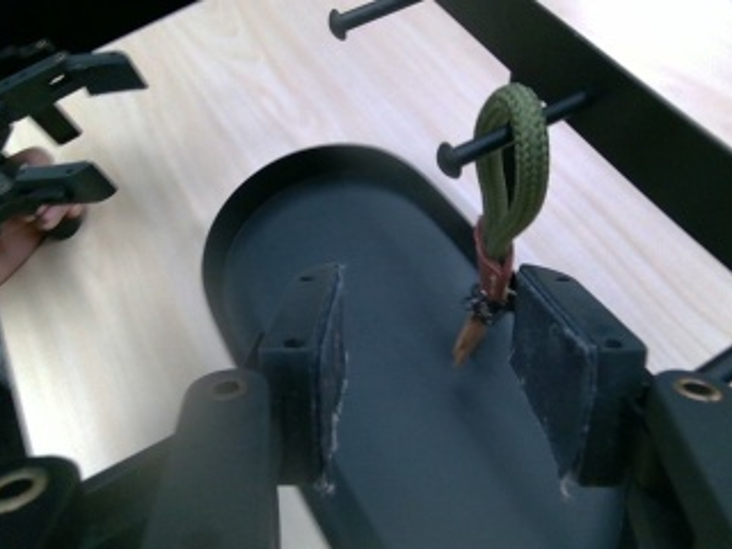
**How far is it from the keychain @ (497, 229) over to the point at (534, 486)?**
16 centimeters

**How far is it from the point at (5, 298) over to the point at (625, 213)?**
41 centimeters

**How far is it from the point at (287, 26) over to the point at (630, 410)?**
45 centimeters

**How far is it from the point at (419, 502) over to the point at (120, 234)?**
27 centimeters

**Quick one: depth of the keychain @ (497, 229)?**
15 centimeters

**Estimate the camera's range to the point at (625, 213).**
31 centimeters

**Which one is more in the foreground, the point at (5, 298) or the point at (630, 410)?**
the point at (630, 410)

